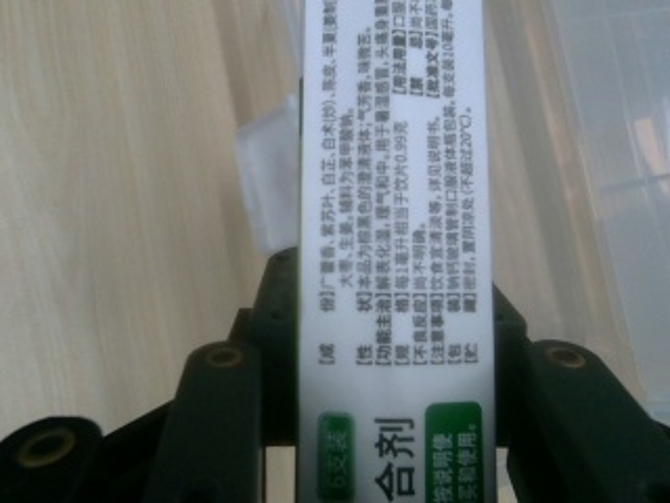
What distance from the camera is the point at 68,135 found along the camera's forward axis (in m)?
0.278

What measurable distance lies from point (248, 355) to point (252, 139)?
0.594ft

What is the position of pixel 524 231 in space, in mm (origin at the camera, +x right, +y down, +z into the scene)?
(132, -14, 321)

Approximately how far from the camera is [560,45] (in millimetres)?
331

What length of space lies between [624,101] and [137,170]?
0.346 metres

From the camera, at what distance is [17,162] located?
0.896ft

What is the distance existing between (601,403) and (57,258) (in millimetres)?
295

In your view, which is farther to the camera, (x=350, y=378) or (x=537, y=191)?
(x=537, y=191)

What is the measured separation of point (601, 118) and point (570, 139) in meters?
0.030

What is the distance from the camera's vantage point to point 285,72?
11.86 inches

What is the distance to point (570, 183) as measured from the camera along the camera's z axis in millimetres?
328

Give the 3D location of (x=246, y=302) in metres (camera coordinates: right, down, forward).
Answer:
(-0.057, 0.033, 0.288)

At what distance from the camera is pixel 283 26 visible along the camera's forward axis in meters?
0.303

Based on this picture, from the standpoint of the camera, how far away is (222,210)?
0.948 feet

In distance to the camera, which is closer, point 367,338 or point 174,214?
point 367,338

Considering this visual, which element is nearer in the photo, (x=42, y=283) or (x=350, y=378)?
(x=350, y=378)

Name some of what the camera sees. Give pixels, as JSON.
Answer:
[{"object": "box", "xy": [392, 210]}]

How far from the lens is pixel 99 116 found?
0.282 metres
